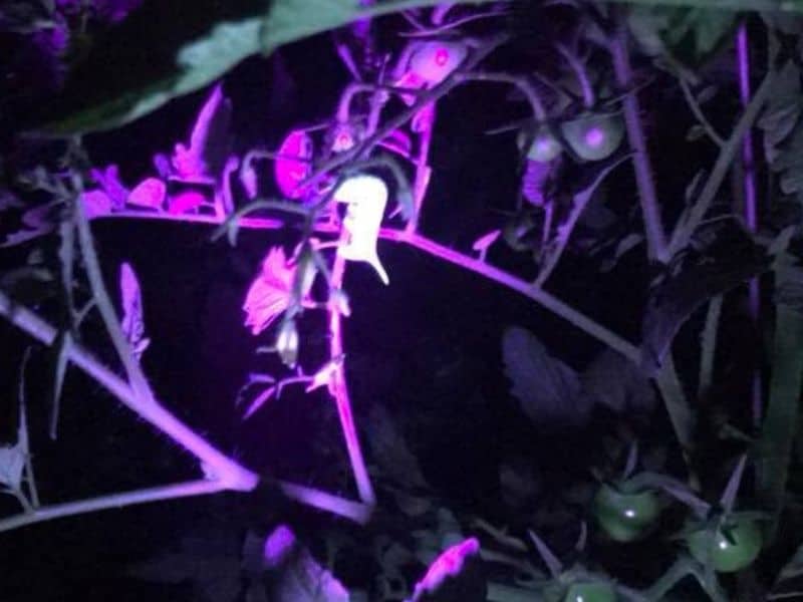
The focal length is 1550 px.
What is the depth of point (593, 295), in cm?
73.8
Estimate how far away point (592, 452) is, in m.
0.642
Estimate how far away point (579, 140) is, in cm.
54.2
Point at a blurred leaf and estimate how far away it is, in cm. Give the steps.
Location: (696, 290)
Edge pixels: (641, 344), (748, 239)
Apparent size = √((748 − 641)² + (344 − 239)²) = 150 px
True size ≈ 5.1 cm
Depth = focal length × true size / apparent size = 1550 × 5.1 / 150 = 52.7 cm
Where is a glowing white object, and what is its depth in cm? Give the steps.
Location: (362, 220)
Edge pixels: (360, 176), (384, 283)
Apparent size = √((384 − 360)² + (283 − 176)²) = 110 px
True size ≈ 3.6 cm
Depth = focal length × true size / apparent size = 1550 × 3.6 / 110 = 50.7 cm
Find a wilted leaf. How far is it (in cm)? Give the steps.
Location: (543, 381)
Edge pixels: (505, 331), (577, 424)
Apparent size = √((577 − 505)² + (424 − 331)²) = 118 px
True size ≈ 4.8 cm
Depth = focal length × true size / apparent size = 1550 × 4.8 / 118 = 63.1 cm
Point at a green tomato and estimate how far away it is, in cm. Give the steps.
Location: (727, 547)
Edge pixels: (690, 551), (761, 540)
Apparent size = √((761 − 690)² + (551 − 540)²) = 72 px
True size ≈ 2.5 cm
Depth = focal length × true size / apparent size = 1550 × 2.5 / 72 = 53.8 cm
